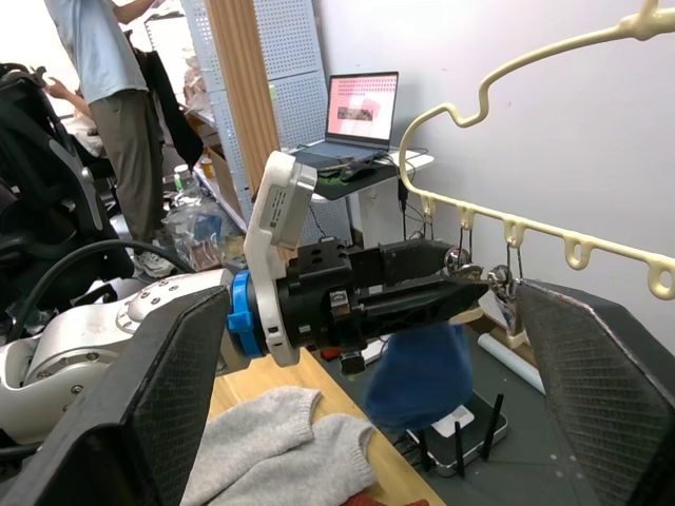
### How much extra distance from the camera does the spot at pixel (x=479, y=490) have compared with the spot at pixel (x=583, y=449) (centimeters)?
The front-to-back separation from the spot at pixel (x=583, y=449) back to the spot at pixel (x=479, y=490) is 86.9 centimeters.

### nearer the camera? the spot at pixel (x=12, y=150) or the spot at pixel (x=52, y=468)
From the camera's viewpoint, the closer of the spot at pixel (x=12, y=150) and the spot at pixel (x=52, y=468) is the spot at pixel (x=52, y=468).

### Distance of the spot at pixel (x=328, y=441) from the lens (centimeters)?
The spot at pixel (x=328, y=441) sits 38.2 centimeters from the camera.

